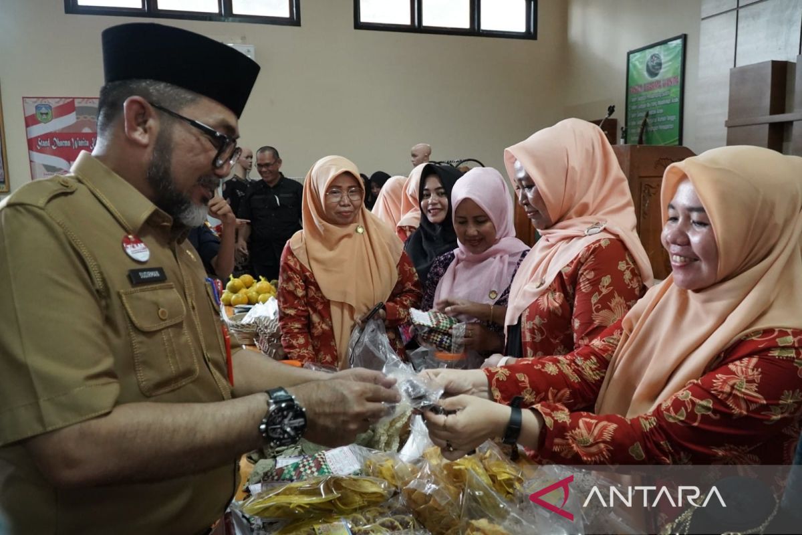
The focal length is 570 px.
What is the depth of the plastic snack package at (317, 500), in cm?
128.3
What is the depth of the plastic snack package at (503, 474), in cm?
132.7
